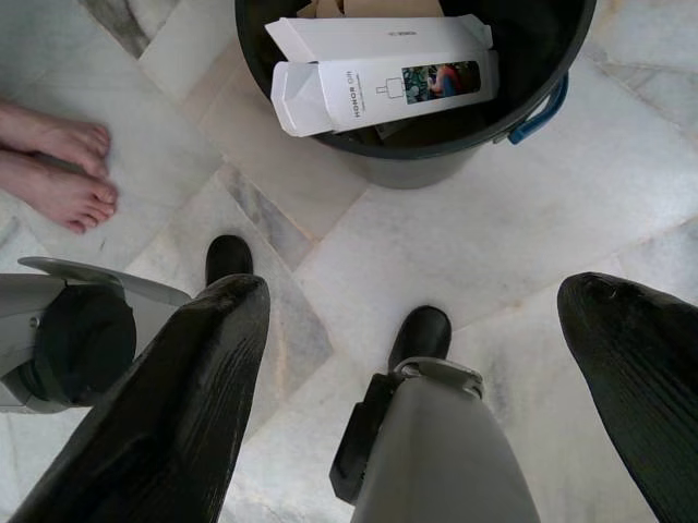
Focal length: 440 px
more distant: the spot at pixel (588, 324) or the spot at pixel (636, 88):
the spot at pixel (636, 88)
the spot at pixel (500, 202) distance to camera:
605 mm
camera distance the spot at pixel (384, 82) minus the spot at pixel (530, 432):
-190 mm
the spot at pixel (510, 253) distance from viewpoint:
603 mm
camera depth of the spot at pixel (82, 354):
276 mm
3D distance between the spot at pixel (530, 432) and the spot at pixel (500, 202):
315 mm
